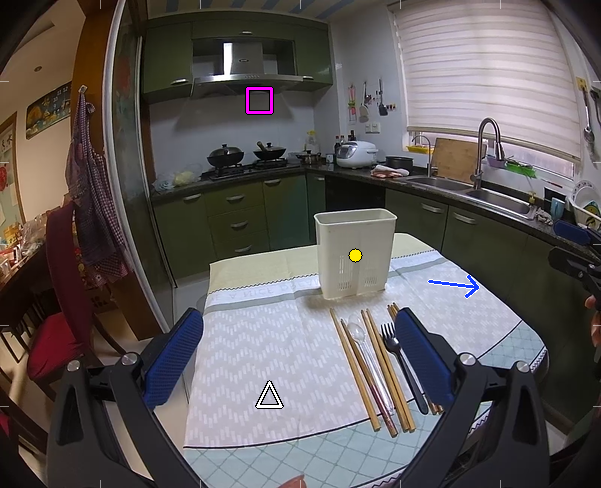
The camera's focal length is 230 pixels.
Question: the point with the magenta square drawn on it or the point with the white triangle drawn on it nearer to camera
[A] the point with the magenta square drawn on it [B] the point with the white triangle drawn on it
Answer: B

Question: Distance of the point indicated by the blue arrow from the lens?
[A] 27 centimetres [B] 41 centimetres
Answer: B

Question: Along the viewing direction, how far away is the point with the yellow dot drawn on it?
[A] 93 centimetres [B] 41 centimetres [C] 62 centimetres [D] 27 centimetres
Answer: B

